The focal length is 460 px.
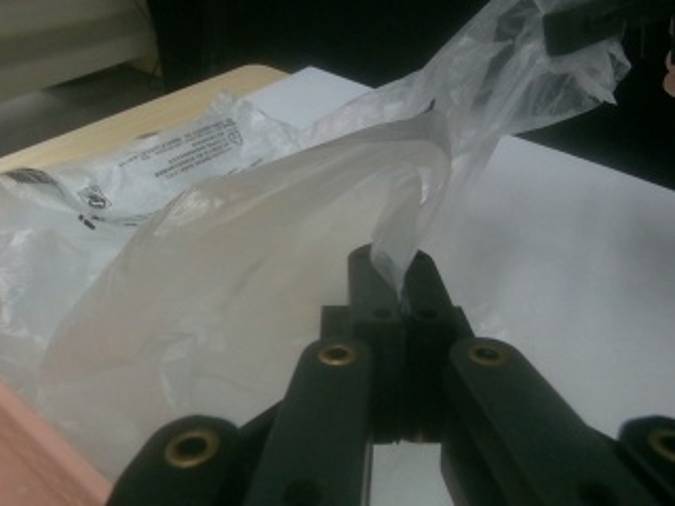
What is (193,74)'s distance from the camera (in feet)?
5.413

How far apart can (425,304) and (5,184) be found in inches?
12.26

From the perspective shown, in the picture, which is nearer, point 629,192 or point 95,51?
point 629,192

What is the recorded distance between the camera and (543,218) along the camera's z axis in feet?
1.343

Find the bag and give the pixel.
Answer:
(243, 241)

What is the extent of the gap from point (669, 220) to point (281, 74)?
491mm

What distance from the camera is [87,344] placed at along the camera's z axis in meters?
0.251

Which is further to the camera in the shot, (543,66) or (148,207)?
(148,207)

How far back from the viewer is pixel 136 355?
0.247 meters

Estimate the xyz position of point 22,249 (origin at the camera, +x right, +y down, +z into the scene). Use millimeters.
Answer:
(-193, -2, 280)

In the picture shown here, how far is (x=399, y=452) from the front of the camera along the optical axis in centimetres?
24.4

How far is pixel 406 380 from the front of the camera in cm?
8.2

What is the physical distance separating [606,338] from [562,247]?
0.305ft

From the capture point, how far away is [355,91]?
1.878 feet

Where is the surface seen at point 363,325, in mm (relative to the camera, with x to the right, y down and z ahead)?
(5, 13, 83)

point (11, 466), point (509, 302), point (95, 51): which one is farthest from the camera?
point (95, 51)

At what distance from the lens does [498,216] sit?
40.5 centimetres

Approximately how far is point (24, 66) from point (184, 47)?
488 millimetres
